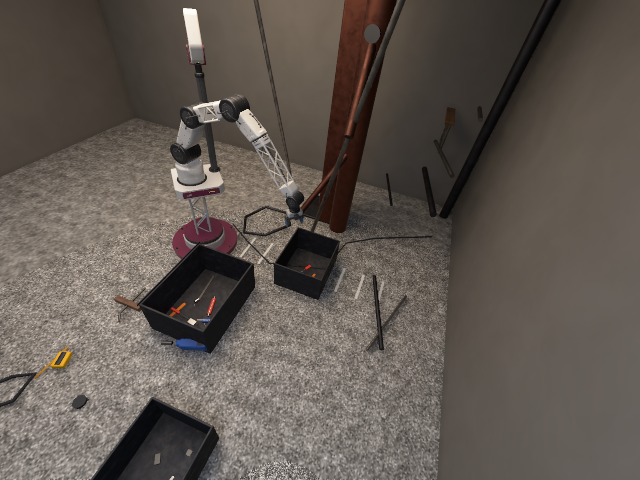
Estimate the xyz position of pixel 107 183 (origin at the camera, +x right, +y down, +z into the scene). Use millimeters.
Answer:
(-2295, -610, 3224)

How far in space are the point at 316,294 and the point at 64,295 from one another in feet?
6.181

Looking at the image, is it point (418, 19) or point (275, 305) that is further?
point (418, 19)

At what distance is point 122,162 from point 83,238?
1.297m

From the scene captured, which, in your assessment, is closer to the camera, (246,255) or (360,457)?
(360,457)

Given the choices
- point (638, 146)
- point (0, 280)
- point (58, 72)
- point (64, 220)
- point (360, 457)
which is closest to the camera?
point (638, 146)

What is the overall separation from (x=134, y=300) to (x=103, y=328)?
10.28 inches

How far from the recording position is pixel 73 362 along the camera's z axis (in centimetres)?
190.0

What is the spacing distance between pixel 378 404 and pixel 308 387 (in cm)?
46.0

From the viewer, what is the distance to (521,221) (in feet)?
5.503

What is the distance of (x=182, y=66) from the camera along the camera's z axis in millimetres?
3604

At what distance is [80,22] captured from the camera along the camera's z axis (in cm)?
335.8

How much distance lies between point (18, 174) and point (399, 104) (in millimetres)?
4076

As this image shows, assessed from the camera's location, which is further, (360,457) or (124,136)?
(124,136)

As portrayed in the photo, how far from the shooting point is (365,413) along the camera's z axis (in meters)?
1.865

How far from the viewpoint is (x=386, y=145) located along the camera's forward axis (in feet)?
10.996

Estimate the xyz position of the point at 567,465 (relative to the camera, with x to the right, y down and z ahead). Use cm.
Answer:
(72.4, 65.9, 87.3)

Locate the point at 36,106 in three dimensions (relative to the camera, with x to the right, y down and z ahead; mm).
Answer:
(-3056, -1439, 3218)

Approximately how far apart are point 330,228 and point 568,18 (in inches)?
90.90

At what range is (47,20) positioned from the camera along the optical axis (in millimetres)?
3077

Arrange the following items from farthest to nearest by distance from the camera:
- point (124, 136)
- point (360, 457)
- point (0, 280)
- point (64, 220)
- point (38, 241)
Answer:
point (124, 136) → point (64, 220) → point (38, 241) → point (0, 280) → point (360, 457)

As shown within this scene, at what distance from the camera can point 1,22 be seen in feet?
9.075

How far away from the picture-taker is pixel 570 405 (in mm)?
933
